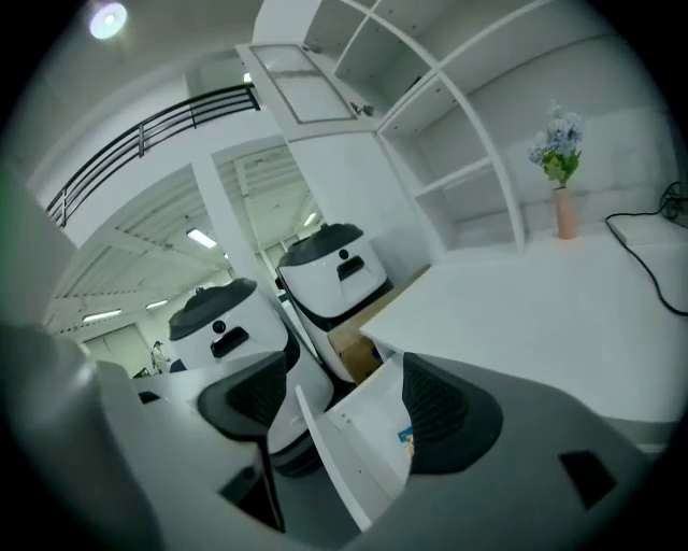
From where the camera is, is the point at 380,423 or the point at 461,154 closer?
the point at 380,423

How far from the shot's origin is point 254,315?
64.7 cm

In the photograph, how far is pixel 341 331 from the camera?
0.58 m

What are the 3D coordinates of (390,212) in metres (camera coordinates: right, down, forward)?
(0.268, -0.359, 0.885)

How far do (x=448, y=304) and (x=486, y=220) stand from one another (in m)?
0.44

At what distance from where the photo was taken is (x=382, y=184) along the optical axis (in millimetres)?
835

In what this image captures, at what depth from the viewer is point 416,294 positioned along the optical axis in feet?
1.38

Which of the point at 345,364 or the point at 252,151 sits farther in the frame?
the point at 252,151

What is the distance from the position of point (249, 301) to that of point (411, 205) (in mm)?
744

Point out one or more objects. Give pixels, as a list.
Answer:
- open drawer (366, 442)

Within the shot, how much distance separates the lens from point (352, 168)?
94.3 cm

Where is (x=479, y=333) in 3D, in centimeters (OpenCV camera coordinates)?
(21.2, 9.1, 20.2)

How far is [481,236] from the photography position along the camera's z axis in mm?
497

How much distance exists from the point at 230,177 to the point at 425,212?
8.259ft

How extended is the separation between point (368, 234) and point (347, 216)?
240 millimetres

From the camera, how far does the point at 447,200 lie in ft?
1.86

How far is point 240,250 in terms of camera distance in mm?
1231

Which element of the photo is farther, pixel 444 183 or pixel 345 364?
pixel 345 364
